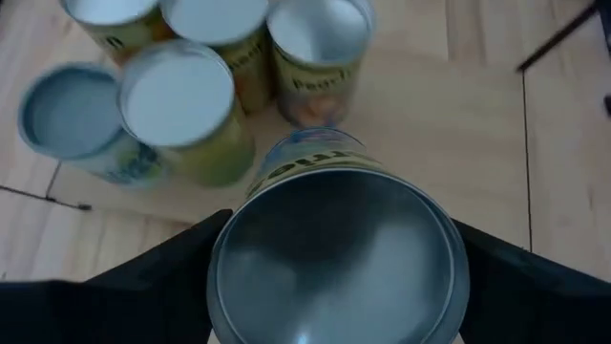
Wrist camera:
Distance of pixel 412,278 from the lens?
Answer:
3.5 inches
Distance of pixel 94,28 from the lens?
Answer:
7.8 inches
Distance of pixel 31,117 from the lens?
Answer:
7.6 inches
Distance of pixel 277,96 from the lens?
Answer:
10.9 inches
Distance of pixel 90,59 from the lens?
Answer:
13.9 inches
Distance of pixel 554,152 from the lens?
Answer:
13.1 inches
